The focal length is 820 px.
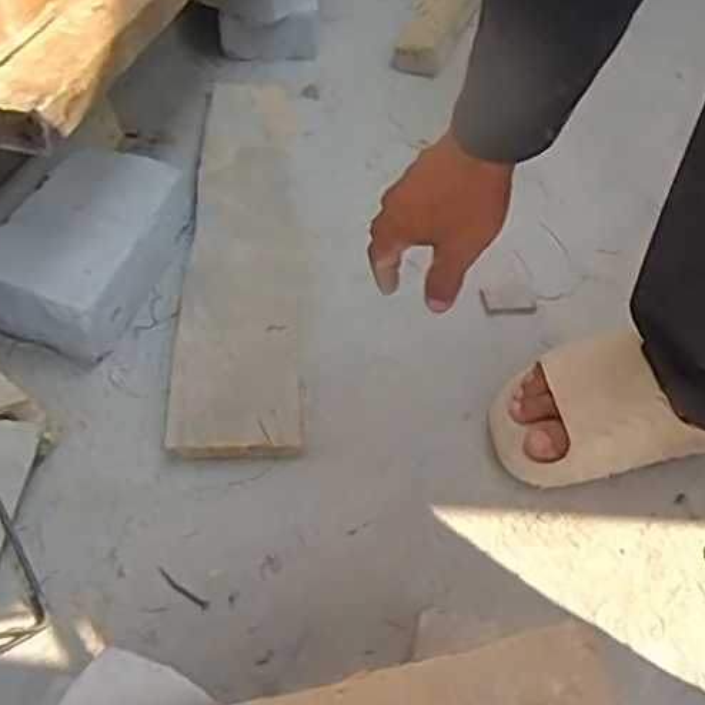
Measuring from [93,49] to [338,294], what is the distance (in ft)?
1.106

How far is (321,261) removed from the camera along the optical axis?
0.882 metres

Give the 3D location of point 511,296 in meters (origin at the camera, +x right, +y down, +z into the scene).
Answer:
(0.167, -0.059, 0.851)

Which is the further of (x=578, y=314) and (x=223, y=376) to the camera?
(x=578, y=314)

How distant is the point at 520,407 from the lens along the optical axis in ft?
2.363

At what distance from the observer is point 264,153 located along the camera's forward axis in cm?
96.6

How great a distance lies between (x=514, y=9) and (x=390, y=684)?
0.347 metres

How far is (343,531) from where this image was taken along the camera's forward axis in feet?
2.190

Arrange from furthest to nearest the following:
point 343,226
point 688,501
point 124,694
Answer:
1. point 343,226
2. point 688,501
3. point 124,694

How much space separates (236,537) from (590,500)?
295mm

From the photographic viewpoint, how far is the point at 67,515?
0.660 m

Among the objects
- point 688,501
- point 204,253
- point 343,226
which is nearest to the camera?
point 688,501

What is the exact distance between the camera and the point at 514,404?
725mm

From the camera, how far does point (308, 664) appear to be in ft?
1.937

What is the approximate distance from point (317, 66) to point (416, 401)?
609 mm

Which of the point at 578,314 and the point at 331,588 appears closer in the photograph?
the point at 331,588

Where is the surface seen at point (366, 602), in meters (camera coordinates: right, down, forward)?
(0.011, 0.189, 0.627)

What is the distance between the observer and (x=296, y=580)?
2.092 feet

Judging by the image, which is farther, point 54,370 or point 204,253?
point 204,253

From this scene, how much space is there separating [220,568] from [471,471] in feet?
0.725

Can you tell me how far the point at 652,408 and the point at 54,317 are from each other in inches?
20.17

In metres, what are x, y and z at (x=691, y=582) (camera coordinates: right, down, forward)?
(0.269, 0.182, 0.648)

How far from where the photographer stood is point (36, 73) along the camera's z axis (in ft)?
1.952
